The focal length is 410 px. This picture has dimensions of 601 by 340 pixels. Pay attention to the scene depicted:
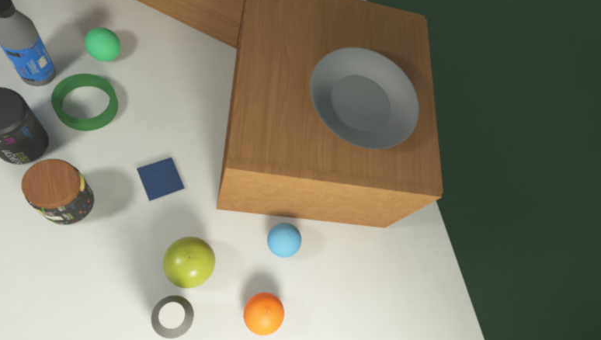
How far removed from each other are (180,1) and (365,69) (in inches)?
14.93

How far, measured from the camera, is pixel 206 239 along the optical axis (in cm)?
67.3

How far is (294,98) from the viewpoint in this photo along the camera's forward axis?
1.935 feet

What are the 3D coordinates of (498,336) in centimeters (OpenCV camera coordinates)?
(78.0, 65.7, 160.6)

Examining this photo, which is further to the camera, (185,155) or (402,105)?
(185,155)

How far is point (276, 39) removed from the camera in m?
0.619

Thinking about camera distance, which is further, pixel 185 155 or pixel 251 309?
pixel 185 155

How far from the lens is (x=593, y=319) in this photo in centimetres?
174.5

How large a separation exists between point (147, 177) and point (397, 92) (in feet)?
1.387

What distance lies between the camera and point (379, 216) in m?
0.696

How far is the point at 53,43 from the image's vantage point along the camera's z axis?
28.78 inches

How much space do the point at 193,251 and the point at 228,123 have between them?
0.832ft

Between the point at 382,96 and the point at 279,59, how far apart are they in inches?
6.49

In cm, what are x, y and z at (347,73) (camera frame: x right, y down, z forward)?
(7.2, -14.7, 62.4)

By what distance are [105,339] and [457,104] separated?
6.053ft

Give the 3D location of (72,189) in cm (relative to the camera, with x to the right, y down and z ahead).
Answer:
(-30.6, 2.7, 55.8)

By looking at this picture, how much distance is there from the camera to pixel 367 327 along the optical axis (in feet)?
2.249

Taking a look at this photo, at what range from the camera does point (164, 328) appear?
51.6 centimetres

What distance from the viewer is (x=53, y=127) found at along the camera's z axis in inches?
26.67

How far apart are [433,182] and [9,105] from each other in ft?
1.966
